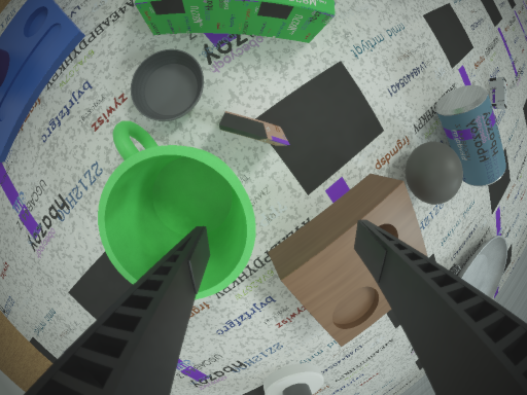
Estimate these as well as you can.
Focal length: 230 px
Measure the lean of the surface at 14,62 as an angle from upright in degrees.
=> 89 degrees
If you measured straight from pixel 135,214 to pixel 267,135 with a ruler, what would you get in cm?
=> 11.1 centimeters
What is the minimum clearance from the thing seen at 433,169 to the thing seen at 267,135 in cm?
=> 13.4 centimeters
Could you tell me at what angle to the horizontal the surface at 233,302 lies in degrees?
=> 0 degrees
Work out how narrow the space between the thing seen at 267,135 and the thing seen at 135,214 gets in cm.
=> 1.9 centimeters
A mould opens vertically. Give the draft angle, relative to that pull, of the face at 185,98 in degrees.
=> 90 degrees
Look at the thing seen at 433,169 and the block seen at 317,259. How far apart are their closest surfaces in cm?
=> 2.4 centimeters
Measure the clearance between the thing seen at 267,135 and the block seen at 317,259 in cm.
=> 7.9 centimeters
